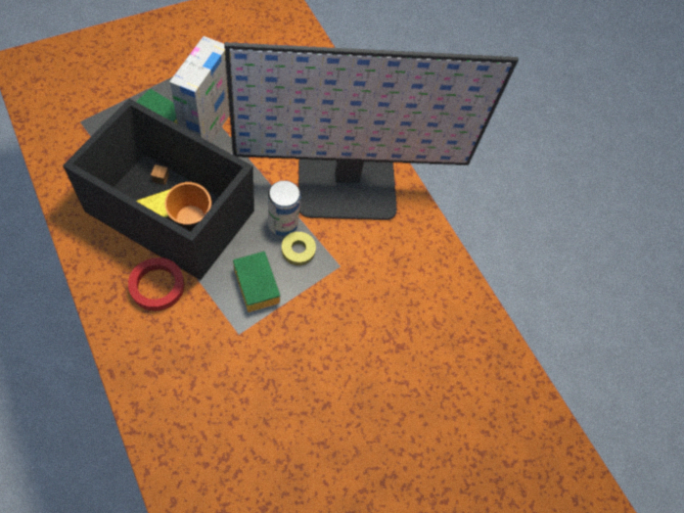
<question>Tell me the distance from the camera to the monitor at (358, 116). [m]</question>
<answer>About 1.24 m.</answer>
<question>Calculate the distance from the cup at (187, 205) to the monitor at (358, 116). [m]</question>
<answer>About 0.40 m.</answer>
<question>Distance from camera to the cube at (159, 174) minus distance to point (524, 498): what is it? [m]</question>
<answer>About 0.20 m.</answer>
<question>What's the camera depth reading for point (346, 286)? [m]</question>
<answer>About 1.35 m.</answer>
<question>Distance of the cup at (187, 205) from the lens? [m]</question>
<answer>About 1.34 m.</answer>
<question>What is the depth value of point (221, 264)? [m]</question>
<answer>About 1.34 m.</answer>
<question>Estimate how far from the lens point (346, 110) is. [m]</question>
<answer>About 1.22 m.</answer>
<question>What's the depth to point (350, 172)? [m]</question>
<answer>About 1.42 m.</answer>
